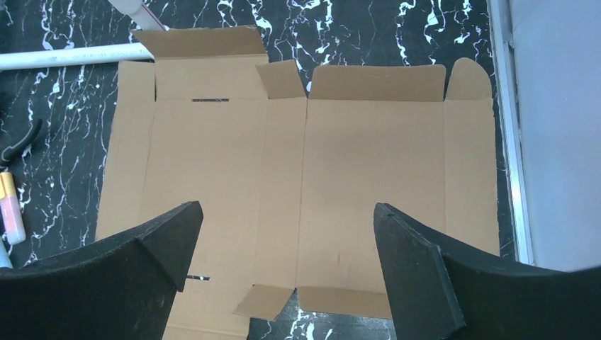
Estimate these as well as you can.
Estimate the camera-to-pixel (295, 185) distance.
0.418 metres
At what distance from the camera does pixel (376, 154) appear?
0.409 metres
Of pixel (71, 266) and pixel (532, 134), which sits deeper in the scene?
Pixel (532, 134)
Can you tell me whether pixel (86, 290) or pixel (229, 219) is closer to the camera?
Pixel (86, 290)
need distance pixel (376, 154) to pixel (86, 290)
0.375 metres
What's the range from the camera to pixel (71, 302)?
0.064 metres
